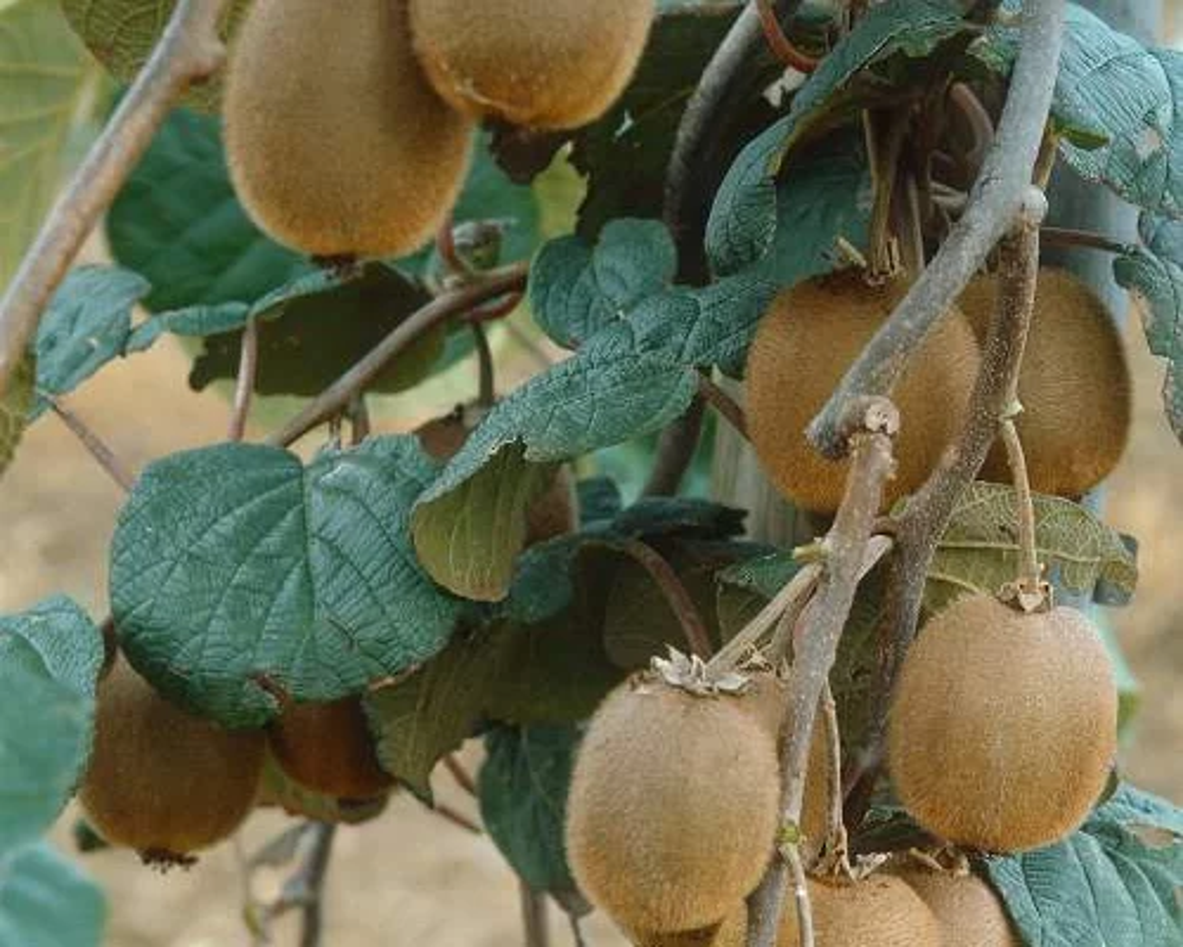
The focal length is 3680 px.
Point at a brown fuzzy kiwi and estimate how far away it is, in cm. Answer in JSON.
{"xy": [1002, 725], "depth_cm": 83.3}
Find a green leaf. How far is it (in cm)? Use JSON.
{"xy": [275, 576], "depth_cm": 98.5}
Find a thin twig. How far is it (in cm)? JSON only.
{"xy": [398, 346], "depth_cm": 110.5}
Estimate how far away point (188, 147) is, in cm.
129.1
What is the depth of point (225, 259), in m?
1.291
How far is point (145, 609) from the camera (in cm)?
97.5
